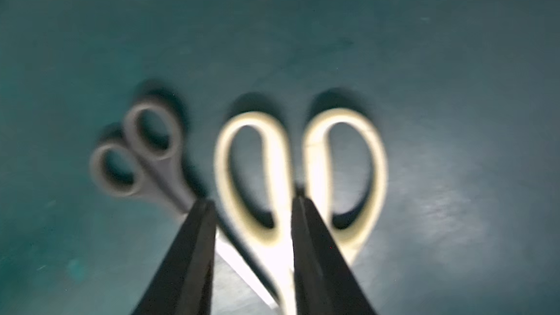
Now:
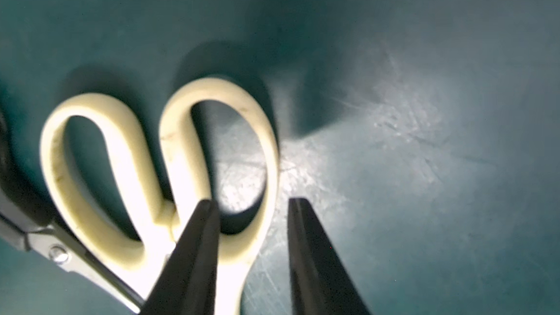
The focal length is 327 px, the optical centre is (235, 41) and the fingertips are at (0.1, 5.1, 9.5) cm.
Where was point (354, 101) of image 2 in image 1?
[439, 136]
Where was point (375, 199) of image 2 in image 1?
[449, 211]
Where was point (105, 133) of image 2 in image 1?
[268, 139]
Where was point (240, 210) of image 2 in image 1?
[348, 210]
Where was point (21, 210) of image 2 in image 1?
[188, 192]
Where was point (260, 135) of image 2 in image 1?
[375, 151]
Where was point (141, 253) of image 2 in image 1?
[276, 234]
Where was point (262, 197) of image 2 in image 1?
[366, 200]
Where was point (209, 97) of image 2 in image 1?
[345, 120]
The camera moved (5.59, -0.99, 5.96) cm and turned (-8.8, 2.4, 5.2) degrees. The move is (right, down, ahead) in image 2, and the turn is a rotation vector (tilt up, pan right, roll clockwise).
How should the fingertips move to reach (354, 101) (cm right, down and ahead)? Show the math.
In image 1: (439, 136)
Lens distortion: small
Without the rotation = (439, 136) rotated by (8.8, -2.4, -5.2) degrees = (420, 65)
Parallax in x = 420 - 354 = 66 px
Pixels from centre = 420 - 235 = 185 px
Depth = (focal length * move right - pixels from centre * move ahead) / parallax = (327 * 5.59 - 185 * 5.96) / 66 = (1827.93 - 1102.6) / 66 = 725.33 / 66 = 11.0 cm
Right of the camera = (x - centre x) * depth / focal length = (354 - 235) * 11.0 / 327 = 4.0 cm
Down from the camera = (y - centre y) * depth / focal length = (101 - 41) * 11.0 / 327 = 2.0 cm
Offset = (right, down, depth) - fingertips = (4.0, 2.0, 11.0) - (0.1, 5.1, 9.5) = (3.9, -3.1, 1.5) cm
Between the fingers? no
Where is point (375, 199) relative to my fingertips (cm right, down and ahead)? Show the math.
In image 1: (449, 211)
Lens distortion: small
Without the rotation = (449, 211) rotated by (8.8, -2.4, -5.2) degrees = (429, 131)
Parallax in y = 131 - 199 = -68 px
Pixels from centre = 131 - 41 = 90 px
Depth = (focal length * move down - pixels from centre * move ahead) / parallax = (327 * (-0.99) - 90 * 5.96) / (-68) = (-323.73 - 536.4) / (-68) = -860.13 / (-68) = 12.6 cm
Right of the camera ~ 5.4 cm
Down from the camera ~ 5.7 cm
Offset = (right, down, depth) - fingertips = (5.4, 5.7, 12.6) - (0.1, 5.1, 9.5) = (5.3, 0.6, 3.1) cm
Between the fingers? no
